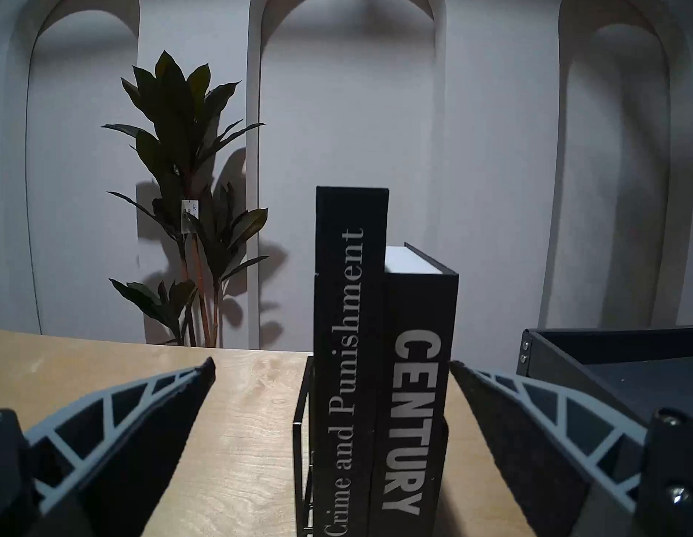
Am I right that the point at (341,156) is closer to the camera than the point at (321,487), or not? No.
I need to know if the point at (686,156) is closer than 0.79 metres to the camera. No.
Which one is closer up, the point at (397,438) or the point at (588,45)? The point at (397,438).
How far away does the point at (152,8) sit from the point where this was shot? 1.32 metres.
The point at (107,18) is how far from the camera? 1.49 metres.
